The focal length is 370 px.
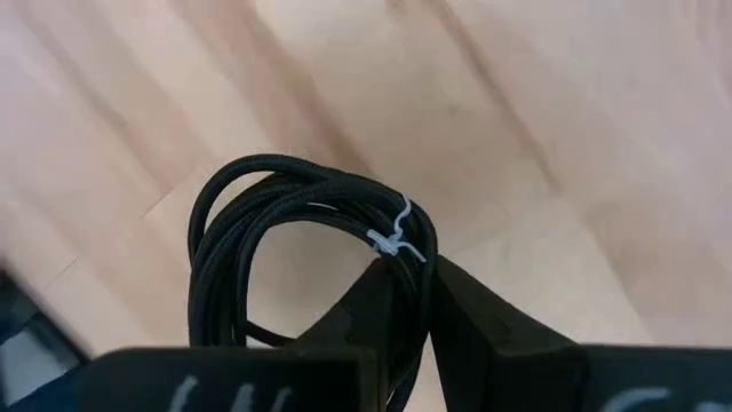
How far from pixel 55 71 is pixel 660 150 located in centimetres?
21.1

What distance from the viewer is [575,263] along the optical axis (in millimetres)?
123

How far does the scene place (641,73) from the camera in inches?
3.94

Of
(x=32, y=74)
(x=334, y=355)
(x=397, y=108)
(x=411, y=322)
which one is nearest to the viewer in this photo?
(x=334, y=355)

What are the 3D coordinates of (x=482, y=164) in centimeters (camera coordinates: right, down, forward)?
(3.7, -1.4, 11.8)

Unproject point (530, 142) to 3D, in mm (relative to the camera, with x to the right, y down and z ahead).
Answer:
(50, -20, 113)

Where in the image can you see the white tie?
(394, 243)

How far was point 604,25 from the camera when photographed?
9.8cm

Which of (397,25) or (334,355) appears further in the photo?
(397,25)

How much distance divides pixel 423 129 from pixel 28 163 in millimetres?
173

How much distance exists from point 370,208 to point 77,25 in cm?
12.8

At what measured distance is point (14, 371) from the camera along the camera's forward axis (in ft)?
0.624

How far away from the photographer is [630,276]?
4.73 inches

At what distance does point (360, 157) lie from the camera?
0.415ft

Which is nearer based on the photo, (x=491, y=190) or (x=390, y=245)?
(x=390, y=245)

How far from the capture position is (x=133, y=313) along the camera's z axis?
0.597 feet

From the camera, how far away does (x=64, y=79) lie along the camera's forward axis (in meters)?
0.141

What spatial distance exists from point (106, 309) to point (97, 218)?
5.3cm
